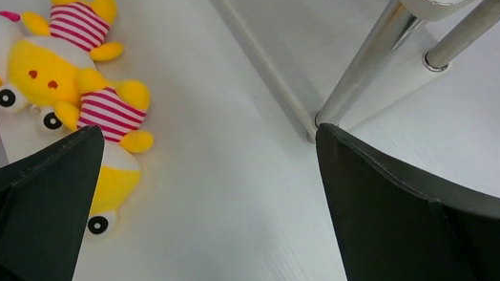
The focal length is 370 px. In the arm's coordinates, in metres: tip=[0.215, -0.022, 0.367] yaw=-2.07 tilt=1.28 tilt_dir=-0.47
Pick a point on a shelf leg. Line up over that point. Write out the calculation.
Shelf leg: at (489, 11)
Spot straight below the gripper: (241, 212)
Gap right in the image ≈ 0.242 m
Gap up in the image ≈ 0.159 m
Image right, in the arm's axes = (cos(yaw), sin(yaw)) = (cos(-2.07), sin(-2.07)) = (-0.479, -0.878)
Image up, in the arm's axes = (-sin(yaw), cos(yaw)) = (0.878, -0.479)
Move = gap right * image right + gap up * image up = 0.242 * (-0.479, -0.878) + 0.159 * (0.878, -0.479) = (0.024, -0.289) m
New position = tip + move = (0.215, -0.022) + (0.024, -0.289) = (0.239, -0.311) m
Distance to move = sqrt(0.024^2 + (-0.289)^2) = 0.290 m
Lined up before moving (within 0.02 m)? 0.290 >= 0.02, so no
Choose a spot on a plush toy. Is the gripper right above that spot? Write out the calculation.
Plush toy: at (80, 21)
Spot straight below the gripper: (241, 212)
Gap right in the image ≈ -0.215 m
Gap up in the image ≈ 0.251 m
Image right, in the arm's axes = (cos(yaw), sin(yaw)) = (cos(-2.07), sin(-2.07)) = (-0.479, -0.878)
Image up, in the arm's axes = (-sin(yaw), cos(yaw)) = (0.878, -0.479)
Move = gap right * image right + gap up * image up = -0.215 * (-0.479, -0.878) + 0.251 * (0.878, -0.479) = (0.323, 0.069) m
New position = tip + move = (0.215, -0.022) + (0.323, 0.069) = (0.538, 0.047) m
Distance to move = sqrt(0.323^2 + 0.069^2) = 0.330 m
Lined up (within 0.02 m)? 0.330 >= 0.02, so no
